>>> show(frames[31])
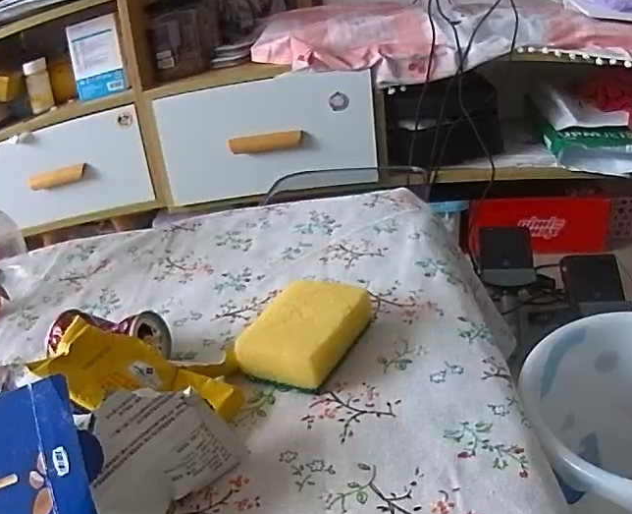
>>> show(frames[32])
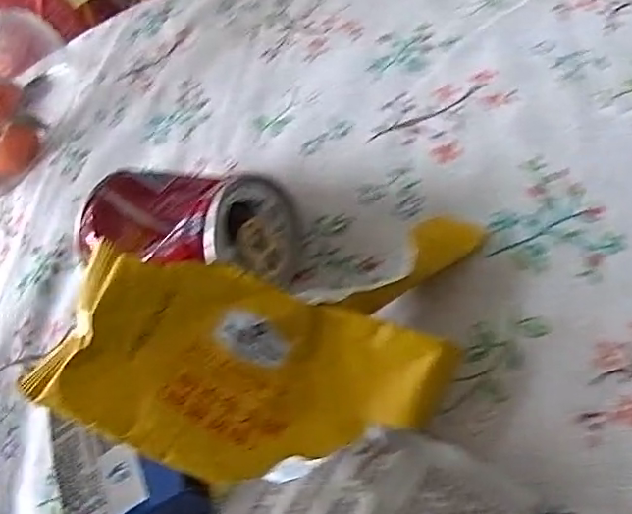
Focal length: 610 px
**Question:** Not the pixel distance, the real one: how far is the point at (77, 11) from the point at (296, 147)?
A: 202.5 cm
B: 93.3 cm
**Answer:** B

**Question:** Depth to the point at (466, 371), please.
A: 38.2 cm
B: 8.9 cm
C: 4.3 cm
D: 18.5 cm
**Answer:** D

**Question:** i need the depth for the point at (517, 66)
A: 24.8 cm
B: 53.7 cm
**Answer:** A

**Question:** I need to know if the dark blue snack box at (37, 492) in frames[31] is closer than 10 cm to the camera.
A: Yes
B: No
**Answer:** B

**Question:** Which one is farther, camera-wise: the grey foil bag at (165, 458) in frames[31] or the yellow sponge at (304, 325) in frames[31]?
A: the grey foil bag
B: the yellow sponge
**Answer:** B

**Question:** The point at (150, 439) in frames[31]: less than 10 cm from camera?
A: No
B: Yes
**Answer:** A

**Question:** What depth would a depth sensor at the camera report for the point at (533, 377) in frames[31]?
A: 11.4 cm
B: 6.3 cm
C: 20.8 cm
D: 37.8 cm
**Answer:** D

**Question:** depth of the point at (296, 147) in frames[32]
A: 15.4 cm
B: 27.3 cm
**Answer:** B

